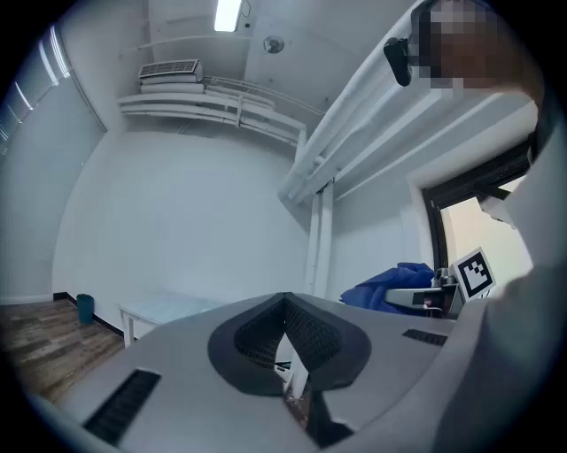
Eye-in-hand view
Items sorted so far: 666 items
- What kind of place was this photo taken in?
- An indoor room with white walls
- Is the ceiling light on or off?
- On
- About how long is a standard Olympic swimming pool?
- 50 metres
- Which is closer: the point near x=169, y=310, the spot at pixel x=162, y=188?
- the point near x=169, y=310
- In this picture, how far from the camera is the cloth near x=390, y=285?
- 18.6 cm
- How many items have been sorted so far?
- So far, 666 items have been sorted.
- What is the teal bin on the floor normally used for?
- It is normally used for holding rubbish.
